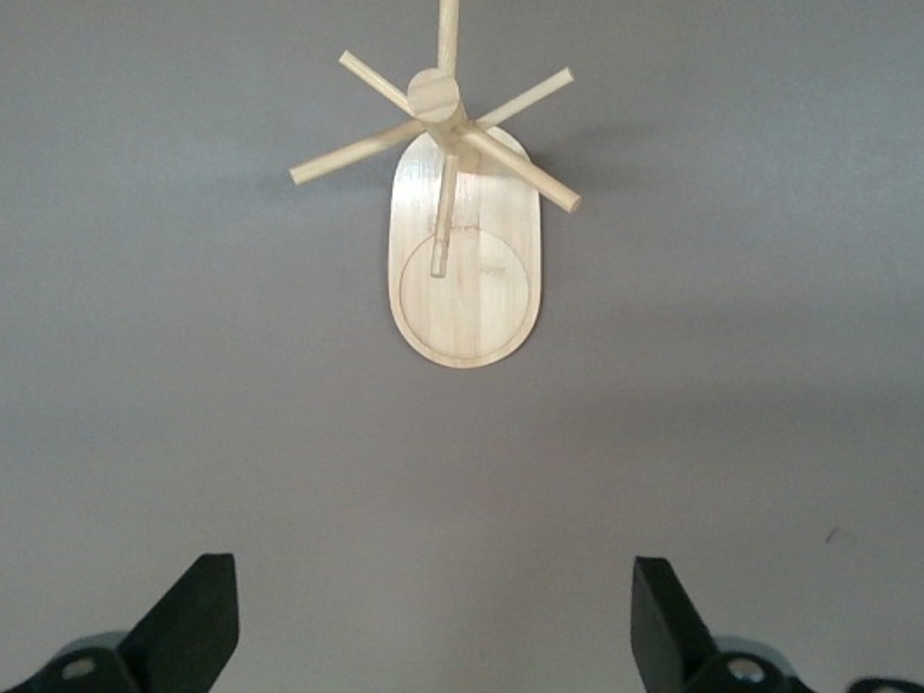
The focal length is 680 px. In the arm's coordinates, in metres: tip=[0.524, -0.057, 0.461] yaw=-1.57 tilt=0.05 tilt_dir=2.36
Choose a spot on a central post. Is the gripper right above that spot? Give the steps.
Central post: pixel (435, 96)
Going straight down, the gripper lands at: (483, 347)
Error right in the image ≈ -0.012 m
Error up in the image ≈ 0.157 m
Image right, in the arm's axes = (cos(yaw), sin(yaw)) = (cos(-1.57), sin(-1.57)) = (0.001, -1.000)
Image up, in the arm's axes = (-sin(yaw), cos(yaw)) = (1.000, 0.001)
Move = error right * image right + error up * image up = -0.012 * (0.001, -1.000) + 0.157 * (1.000, 0.001) = (0.157, 0.012) m
New position = tip + move = (0.524, -0.057) + (0.157, 0.012) = (0.681, -0.045) m
Length of the move = sqrt(0.157^2 + 0.012^2) = 0.157 m
Lined up (within 0.02 m)? 0.157 >= 0.02, so no
